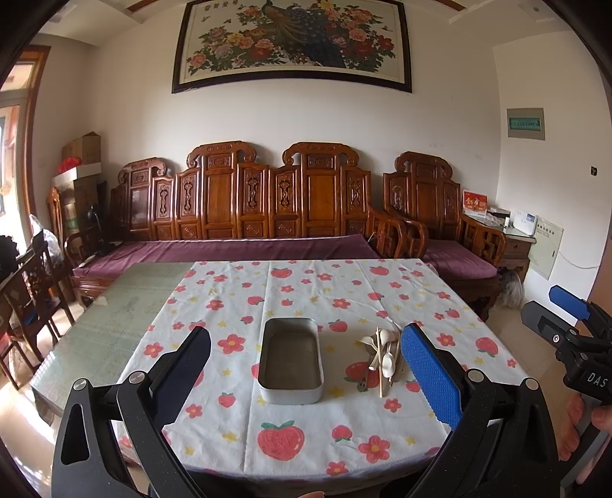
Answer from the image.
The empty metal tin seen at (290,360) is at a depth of 0.497 meters.
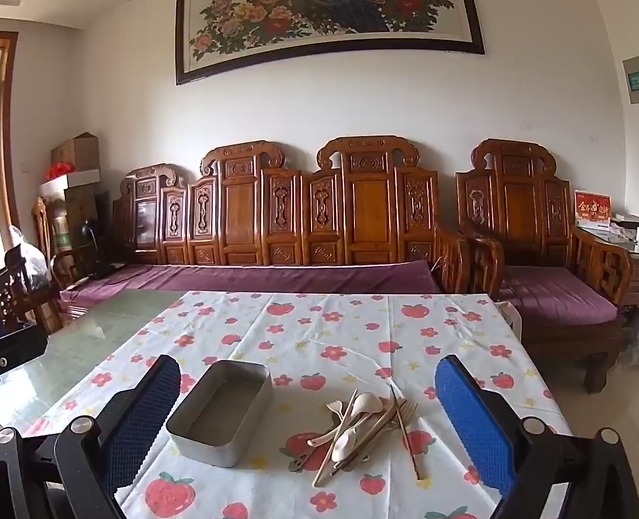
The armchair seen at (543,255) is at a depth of 1.354 meters.
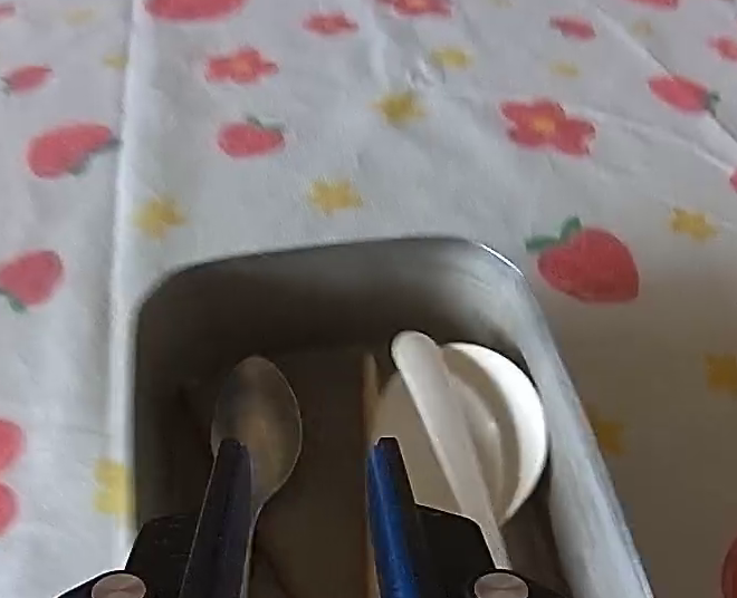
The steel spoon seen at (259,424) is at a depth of 0.215 meters.
